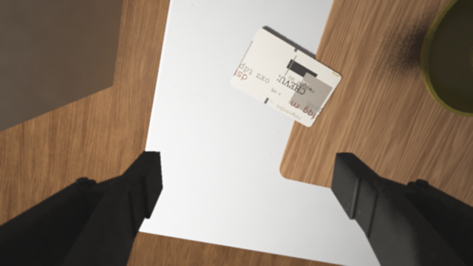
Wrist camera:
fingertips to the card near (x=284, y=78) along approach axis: 11 cm
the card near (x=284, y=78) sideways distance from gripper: right: 4 cm
